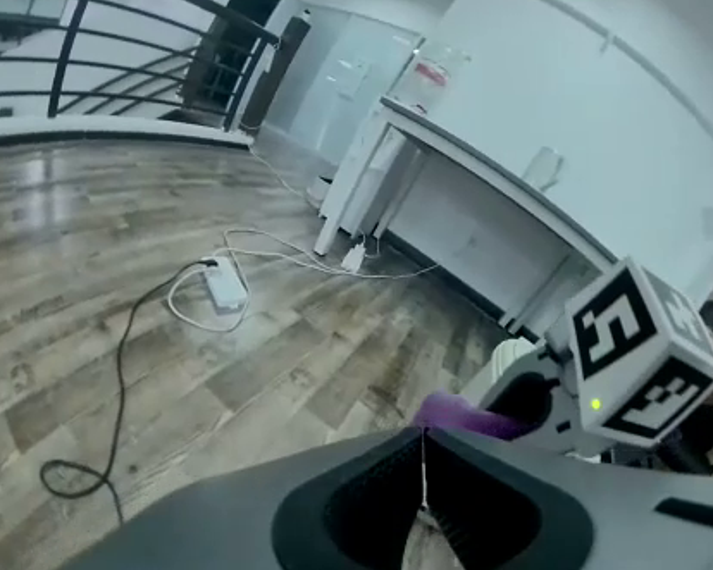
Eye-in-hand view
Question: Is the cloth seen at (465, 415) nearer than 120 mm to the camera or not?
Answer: nope

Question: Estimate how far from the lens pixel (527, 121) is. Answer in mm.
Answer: 1235

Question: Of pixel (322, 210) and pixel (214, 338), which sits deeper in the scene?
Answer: pixel (322, 210)

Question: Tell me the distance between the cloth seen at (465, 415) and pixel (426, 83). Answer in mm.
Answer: 1675

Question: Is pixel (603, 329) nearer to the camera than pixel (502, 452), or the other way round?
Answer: pixel (502, 452)

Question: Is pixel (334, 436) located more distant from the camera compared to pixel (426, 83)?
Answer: nope

